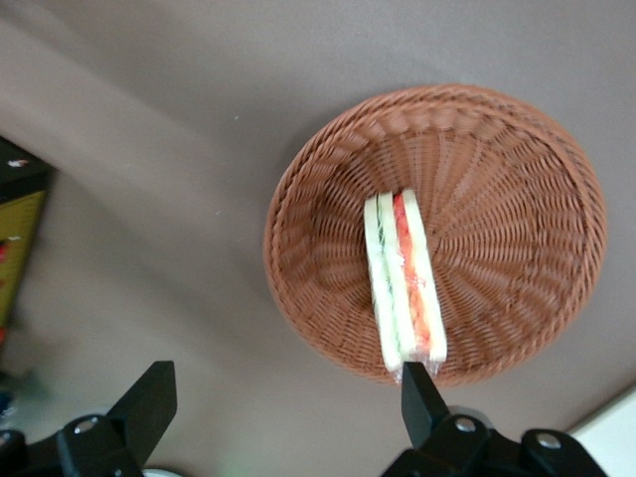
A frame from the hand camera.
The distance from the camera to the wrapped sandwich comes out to 31.1 centimetres.
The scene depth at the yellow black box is 36.6 centimetres.
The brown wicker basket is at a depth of 35.7 centimetres.
